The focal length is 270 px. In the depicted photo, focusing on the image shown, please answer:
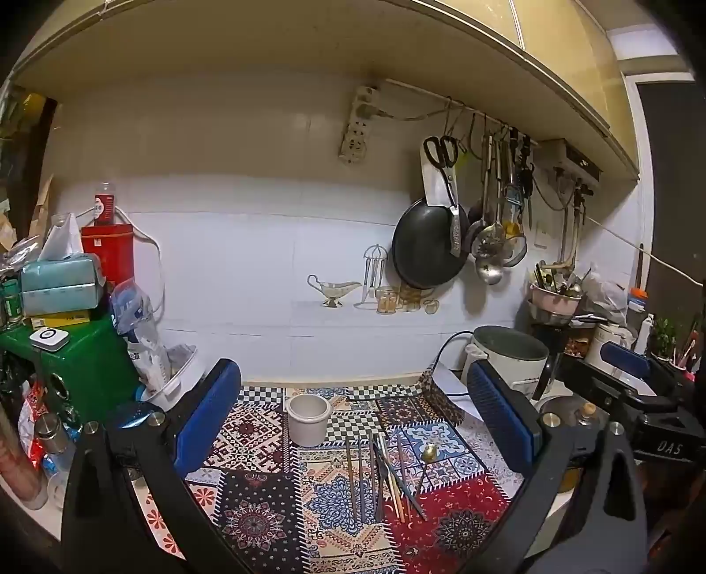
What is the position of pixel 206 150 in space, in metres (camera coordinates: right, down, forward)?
(-0.328, -0.300, 0.488)

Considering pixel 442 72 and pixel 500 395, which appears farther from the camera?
pixel 442 72

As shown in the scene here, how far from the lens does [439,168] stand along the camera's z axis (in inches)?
21.85

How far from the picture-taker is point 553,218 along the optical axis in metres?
0.788

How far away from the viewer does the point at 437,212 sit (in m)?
0.577

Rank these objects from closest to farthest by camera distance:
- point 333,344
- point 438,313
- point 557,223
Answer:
point 333,344 < point 438,313 < point 557,223

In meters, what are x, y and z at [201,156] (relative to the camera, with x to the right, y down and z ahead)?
(-0.339, -0.286, 0.488)

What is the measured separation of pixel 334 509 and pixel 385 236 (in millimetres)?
594

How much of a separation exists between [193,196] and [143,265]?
8.28 inches

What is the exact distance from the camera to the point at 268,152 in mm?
528

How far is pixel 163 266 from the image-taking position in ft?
1.717

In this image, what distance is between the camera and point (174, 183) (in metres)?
0.485

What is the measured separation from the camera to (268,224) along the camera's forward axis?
1.869 feet

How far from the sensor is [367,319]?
2.257 feet

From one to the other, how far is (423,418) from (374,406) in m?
0.132

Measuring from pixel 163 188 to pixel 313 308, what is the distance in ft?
1.533

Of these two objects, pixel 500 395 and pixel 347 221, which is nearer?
pixel 500 395
